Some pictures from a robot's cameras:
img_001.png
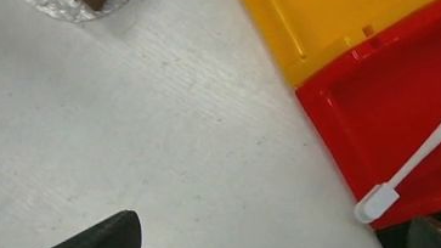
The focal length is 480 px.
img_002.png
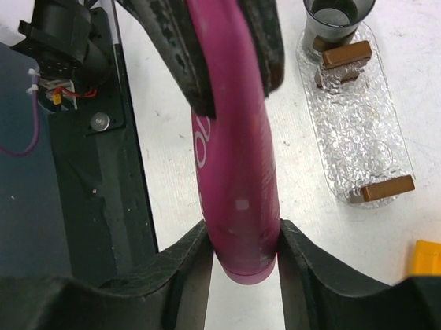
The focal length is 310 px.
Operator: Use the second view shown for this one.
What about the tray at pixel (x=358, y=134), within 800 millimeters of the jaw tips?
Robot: Yes.
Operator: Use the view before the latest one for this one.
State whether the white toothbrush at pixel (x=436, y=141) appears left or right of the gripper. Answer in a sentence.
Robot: With respect to the fingers, the white toothbrush at pixel (x=436, y=141) is located on the right.
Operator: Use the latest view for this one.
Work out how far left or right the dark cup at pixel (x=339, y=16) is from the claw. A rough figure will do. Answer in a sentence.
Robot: The lateral offset of the dark cup at pixel (x=339, y=16) from the gripper fingertips is 123 millimeters right.
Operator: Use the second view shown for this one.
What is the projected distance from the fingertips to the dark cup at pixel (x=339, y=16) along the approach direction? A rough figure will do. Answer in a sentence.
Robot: The approach depth from the fingertips to the dark cup at pixel (x=339, y=16) is about 364 millimeters.
